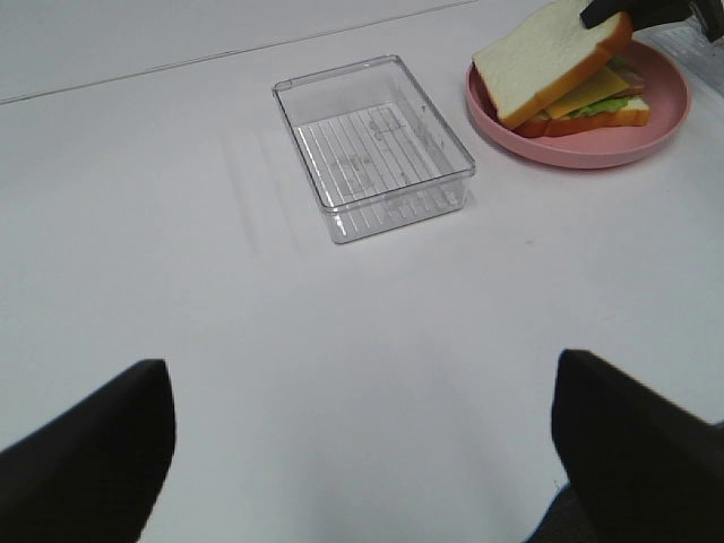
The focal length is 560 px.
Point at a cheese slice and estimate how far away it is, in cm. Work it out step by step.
Position in the image: (604, 84)
Edges: (546, 111), (617, 76)
Size in pixels = sqrt((617 - 546)**2 + (111 - 76)**2) = 79 px
Real size ~ 8.0 cm
Depth = focal length * real size / size in pixels = 560 * 8.0 / 79 = 56.7 cm
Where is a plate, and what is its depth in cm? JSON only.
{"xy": [602, 147], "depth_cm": 52.7}
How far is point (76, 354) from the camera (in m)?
0.416
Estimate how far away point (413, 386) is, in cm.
38.4
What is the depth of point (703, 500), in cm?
7.3
